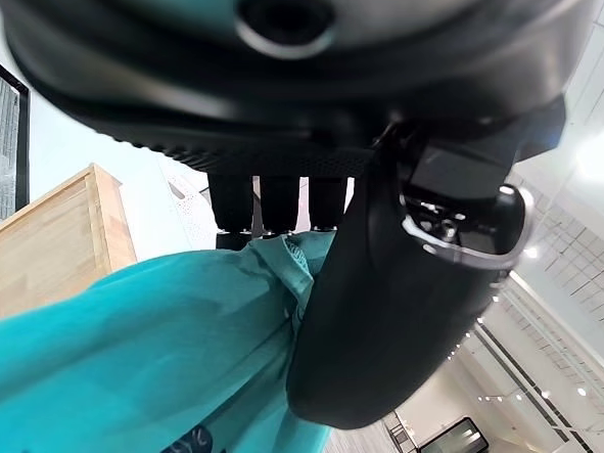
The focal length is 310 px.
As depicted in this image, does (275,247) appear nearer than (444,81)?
No

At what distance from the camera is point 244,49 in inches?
1.81

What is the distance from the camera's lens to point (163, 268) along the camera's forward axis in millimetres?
115

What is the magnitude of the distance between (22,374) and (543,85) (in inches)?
5.70

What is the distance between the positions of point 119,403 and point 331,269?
0.082 meters

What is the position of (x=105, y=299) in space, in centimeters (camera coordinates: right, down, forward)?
(-6.6, 2.5, 10.7)

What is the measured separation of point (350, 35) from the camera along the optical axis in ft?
0.142

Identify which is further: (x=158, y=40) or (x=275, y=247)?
(x=275, y=247)

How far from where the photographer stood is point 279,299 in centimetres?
11.4

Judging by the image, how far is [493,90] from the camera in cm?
4.9

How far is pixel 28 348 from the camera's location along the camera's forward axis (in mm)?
95

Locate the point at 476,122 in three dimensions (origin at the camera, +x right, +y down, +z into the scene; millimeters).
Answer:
(30, -18, 53)

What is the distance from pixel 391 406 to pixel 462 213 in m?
0.053

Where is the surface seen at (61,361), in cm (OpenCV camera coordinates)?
(-7.3, 4.1, 9.6)

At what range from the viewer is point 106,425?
0.094m

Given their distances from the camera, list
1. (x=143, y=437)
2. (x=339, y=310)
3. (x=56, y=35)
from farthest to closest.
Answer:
1. (x=143, y=437)
2. (x=339, y=310)
3. (x=56, y=35)

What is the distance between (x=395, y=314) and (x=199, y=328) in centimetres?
7.2

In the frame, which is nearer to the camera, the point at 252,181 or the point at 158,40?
the point at 158,40

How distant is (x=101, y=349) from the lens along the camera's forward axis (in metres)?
0.100

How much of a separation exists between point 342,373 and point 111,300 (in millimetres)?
82

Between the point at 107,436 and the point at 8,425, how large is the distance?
27 millimetres

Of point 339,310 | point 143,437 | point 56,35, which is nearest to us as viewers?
point 56,35

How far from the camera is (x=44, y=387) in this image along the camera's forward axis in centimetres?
9.3
